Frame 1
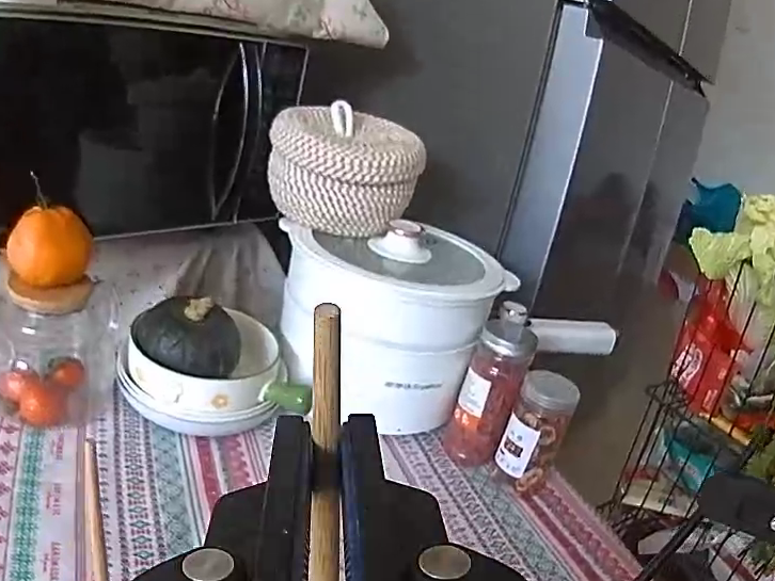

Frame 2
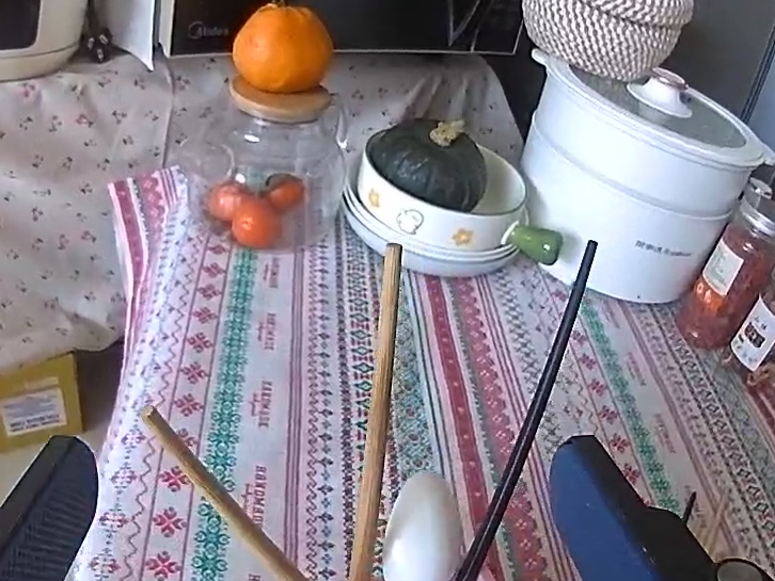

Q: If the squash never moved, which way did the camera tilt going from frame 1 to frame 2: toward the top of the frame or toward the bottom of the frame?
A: Toward the bottom of the frame
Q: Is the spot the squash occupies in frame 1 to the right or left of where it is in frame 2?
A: Left
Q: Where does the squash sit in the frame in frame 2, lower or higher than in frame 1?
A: Higher
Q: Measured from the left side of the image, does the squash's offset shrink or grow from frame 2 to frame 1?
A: Shrink
